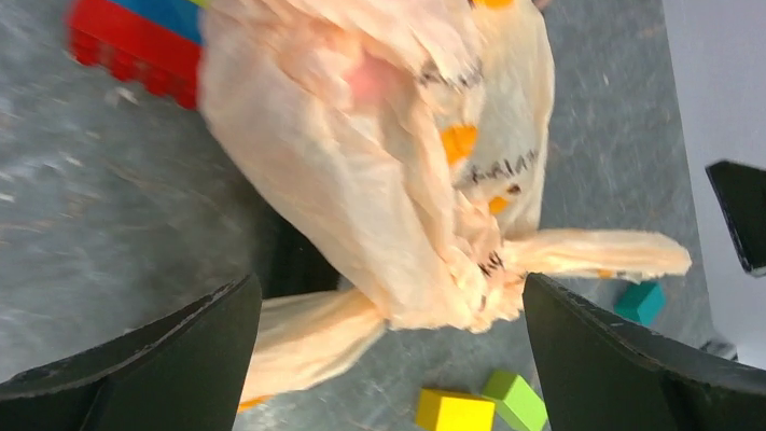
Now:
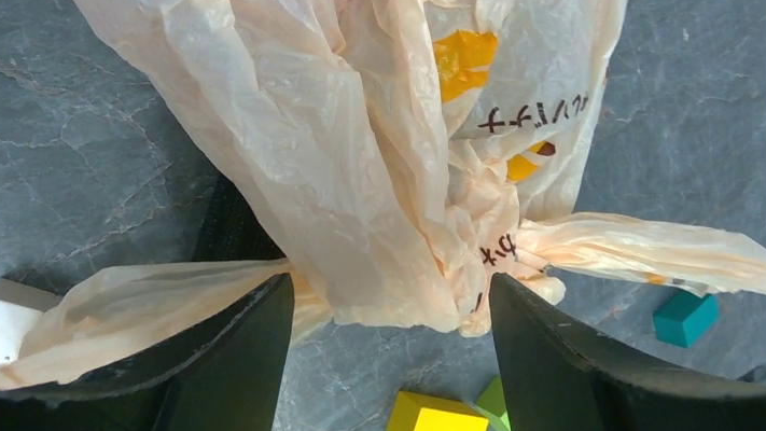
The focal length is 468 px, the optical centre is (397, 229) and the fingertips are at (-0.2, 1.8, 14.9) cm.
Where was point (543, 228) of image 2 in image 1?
[518, 245]
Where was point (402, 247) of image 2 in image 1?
[430, 268]
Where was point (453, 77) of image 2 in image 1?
[450, 152]
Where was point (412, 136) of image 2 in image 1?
[432, 195]
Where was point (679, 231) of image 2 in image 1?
[614, 235]
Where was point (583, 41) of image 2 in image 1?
[529, 117]
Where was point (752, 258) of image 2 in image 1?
[667, 249]
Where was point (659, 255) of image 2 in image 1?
[603, 255]
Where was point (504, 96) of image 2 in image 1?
[481, 157]
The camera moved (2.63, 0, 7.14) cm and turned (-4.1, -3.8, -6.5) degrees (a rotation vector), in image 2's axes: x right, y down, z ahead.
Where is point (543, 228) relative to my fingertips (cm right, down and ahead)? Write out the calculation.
Same point in image 1: (518, 245)
Lens distortion: small
With the camera's turn undone = (518, 245) rotated by (4.1, 3.8, 6.5) degrees = (551, 227)
Shift in x = 551 - 543 = 8 px, too small to triangulate
Depth by eye ≈ 20.4 cm
Right of the camera = (x - centre x) × depth / focal length = (543 - 397) × 20.4 / 468 = 6.4 cm
Down from the camera = (y - centre y) × depth / focal length = (228 - 229) × 20.4 / 468 = 0.0 cm
Offset = (right, down, depth) - fingertips = (6.4, 0.0, 20.4) - (-0.2, 1.8, 14.9) = (6.6, -1.8, 5.5) cm
Is that point where the fingertips would close? no
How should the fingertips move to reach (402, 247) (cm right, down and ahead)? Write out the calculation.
Same point in image 1: (430, 268)
Lens distortion: small
With the camera's turn undone = (430, 268) rotated by (4.1, 3.8, 6.5) degrees = (458, 240)
Shift in x = 458 - 402 = 56 px
Pixels from centre = 458 - 397 = 61 px
Depth = (focal length × move right - pixels from centre × move ahead) / shift = (468 × 2.63 - 61 × 7.14) / 56 = (1230.84 - 435.54) / 56 = 795.3 / 56 = 14.2 cm
Right of the camera = (x - centre x) × depth / focal length = (402 - 397) × 14.2 / 468 = 0.2 cm
Down from the camera = (y - centre y) × depth / focal length = (247 - 229) × 14.2 / 468 = 0.5 cm
Offset = (right, down, depth) - fingertips = (0.2, 0.5, 14.2) - (-0.2, 1.8, 14.9) = (0.4, -1.3, -0.7) cm
Is that point where the fingertips would close? maybe
